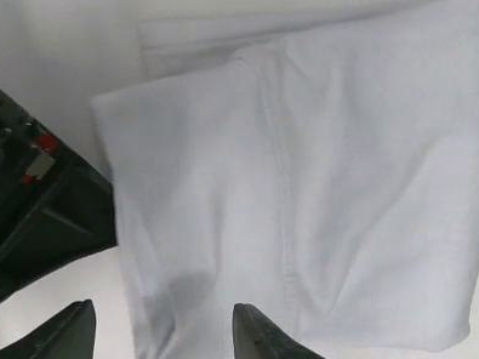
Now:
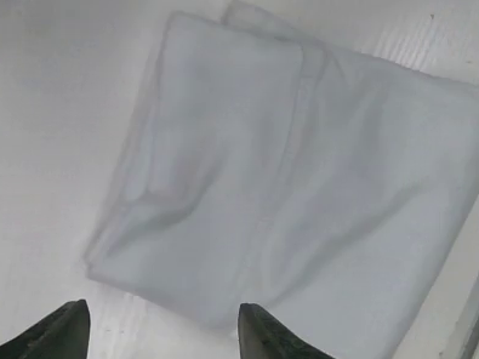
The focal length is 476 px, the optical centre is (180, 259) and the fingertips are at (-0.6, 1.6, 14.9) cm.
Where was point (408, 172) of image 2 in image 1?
[416, 130]
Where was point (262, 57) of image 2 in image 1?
[208, 90]
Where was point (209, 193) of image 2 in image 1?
[224, 242]
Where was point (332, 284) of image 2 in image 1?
[379, 270]
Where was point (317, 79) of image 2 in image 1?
[278, 90]
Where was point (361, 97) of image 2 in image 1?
[331, 77]
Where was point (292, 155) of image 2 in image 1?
[286, 170]
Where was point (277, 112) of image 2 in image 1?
[250, 136]
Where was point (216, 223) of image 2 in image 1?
[244, 267]
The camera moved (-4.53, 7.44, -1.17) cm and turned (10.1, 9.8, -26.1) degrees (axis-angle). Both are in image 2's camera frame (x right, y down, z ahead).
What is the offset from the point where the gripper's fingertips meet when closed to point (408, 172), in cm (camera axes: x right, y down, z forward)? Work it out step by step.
Match in image 1: (416, 130)
Lens distortion: small
Without the rotation = (416, 130) rotated by (-10.1, -9.8, 26.1) degrees = (333, 309)
Parallax in y = 309 - 172 = 137 px
Pixels from centre = 309 - 259 = 50 px
Depth = (focal length * move down - pixels from centre * move ahead) / parallax = (476 * 7.44 - 50 * (-1.17)) / 137 = (3541.44 - (-58.5)) / 137 = 3599.94 / 137 = 26.3 cm
Right of the camera = (x - centre x) * depth / focal length = (408 - 180) * 26.3 / 476 = 12.6 cm
Down from the camera = (y - centre y) * depth / focal length = (172 - 259) * 26.3 / 476 = -4.8 cm
Offset = (right, down, depth) - fingertips = (12.6, -4.8, 26.3) - (-0.6, 1.6, 14.9) = (13.2, -6.4, 11.4) cm
Would the fingertips close on that exact spot? no
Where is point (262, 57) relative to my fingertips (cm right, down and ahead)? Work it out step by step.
Match in image 1: (208, 90)
Lens distortion: small
Without the rotation = (208, 90) rotated by (-10.1, -9.8, 26.1) degrees = (179, 188)
Parallax in y = 188 - 57 = 131 px
Pixels from centre = 188 - 259 = -71 px
Depth = (focal length * move down - pixels from centre * move ahead) / parallax = (476 * 7.44 - (-71) * (-1.17)) / 131 = (3541.44 - 83.07) / 131 = 3458.37 / 131 = 26.4 cm
Right of the camera = (x - centre x) * depth / focal length = (262 - 180) * 26.4 / 476 = 4.5 cm
Down from the camera = (y - centre y) * depth / focal length = (57 - 259) * 26.4 / 476 = -11.2 cm
Offset = (right, down, depth) - fingertips = (4.5, -11.2, 26.4) - (-0.6, 1.6, 14.9) = (5.1, -12.8, 11.5) cm
Would the fingertips close on that exact spot? no
